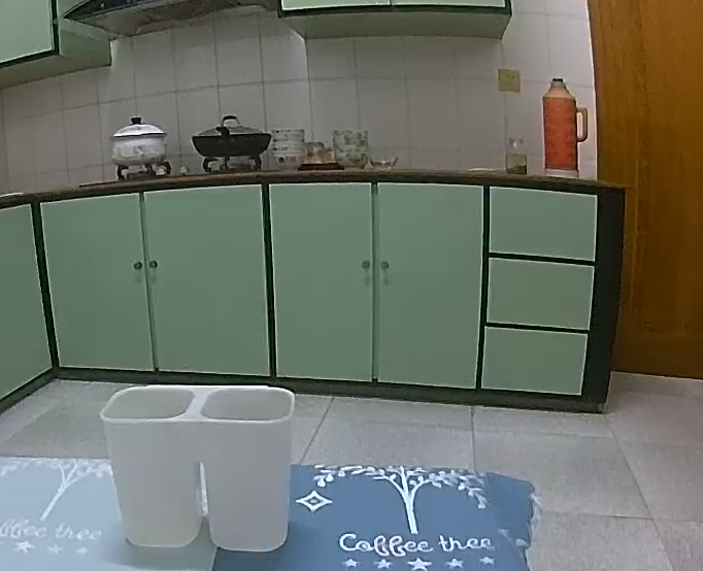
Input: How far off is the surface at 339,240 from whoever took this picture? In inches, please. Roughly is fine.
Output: 84 in
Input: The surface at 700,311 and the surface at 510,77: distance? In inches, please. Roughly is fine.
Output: 50 in
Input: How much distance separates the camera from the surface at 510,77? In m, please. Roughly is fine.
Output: 2.45 m
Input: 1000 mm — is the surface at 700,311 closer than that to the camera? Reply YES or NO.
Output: NO
